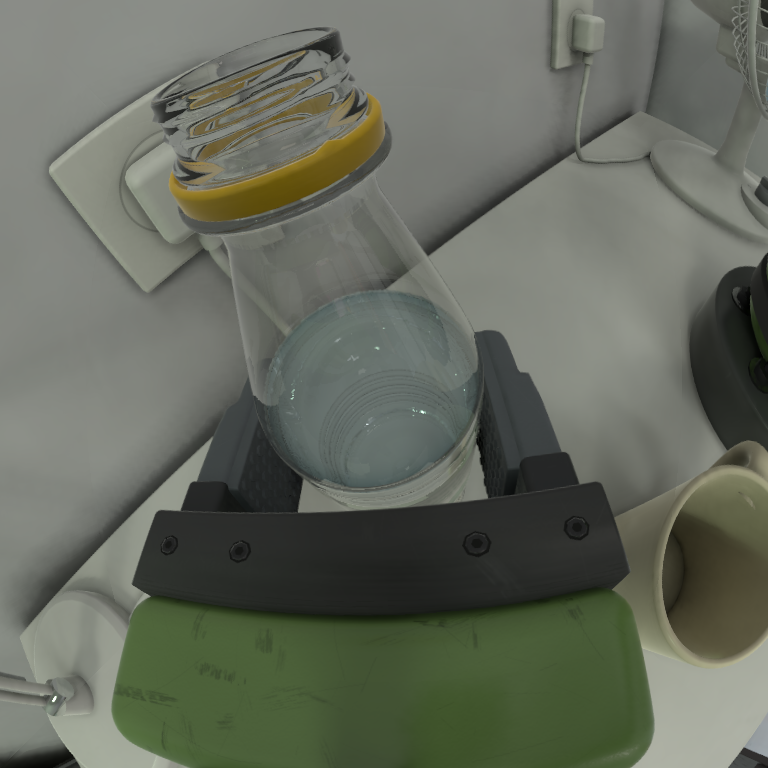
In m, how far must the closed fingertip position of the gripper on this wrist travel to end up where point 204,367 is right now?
0.153

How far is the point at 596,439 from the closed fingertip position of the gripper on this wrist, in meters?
0.159

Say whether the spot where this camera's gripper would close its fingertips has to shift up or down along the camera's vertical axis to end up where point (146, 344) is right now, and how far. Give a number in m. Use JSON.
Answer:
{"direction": "up", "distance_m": 0.024}

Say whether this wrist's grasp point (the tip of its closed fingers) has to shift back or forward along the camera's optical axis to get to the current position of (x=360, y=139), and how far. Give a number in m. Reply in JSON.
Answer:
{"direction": "back", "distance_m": 0.095}

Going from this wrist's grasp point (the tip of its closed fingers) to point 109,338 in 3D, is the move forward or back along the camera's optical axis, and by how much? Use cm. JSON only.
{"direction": "forward", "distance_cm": 3.4}

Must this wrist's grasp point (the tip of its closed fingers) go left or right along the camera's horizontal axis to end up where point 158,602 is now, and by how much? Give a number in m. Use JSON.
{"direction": "left", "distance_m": 0.043}

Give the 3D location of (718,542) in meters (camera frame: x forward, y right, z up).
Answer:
(0.129, 0.171, -0.081)

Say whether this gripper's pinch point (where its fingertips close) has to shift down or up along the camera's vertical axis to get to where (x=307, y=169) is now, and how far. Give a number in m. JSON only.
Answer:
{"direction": "up", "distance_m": 0.023}

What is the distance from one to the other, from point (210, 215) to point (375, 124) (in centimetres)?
2.2

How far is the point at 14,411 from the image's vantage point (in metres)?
0.136

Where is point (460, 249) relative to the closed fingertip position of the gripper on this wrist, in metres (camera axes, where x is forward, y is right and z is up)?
(0.171, 0.065, 0.114)

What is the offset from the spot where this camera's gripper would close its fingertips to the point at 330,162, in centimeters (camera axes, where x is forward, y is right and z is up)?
(-9.6, -0.5, 2.5)

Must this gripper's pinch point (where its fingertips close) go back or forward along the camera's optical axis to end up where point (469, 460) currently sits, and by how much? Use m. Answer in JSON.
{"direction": "back", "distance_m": 0.017}

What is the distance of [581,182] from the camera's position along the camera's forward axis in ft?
1.086

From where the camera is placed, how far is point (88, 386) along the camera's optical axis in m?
0.170

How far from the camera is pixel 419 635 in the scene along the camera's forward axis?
0.157 ft

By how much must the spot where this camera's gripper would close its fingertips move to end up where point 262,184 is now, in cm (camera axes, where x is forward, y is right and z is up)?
(-9.7, -1.2, 2.2)

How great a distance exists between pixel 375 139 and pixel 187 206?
2.4 centimetres

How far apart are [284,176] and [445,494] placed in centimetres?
10.3

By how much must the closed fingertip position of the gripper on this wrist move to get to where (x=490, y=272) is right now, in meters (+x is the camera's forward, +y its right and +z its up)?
(0.154, 0.085, 0.090)
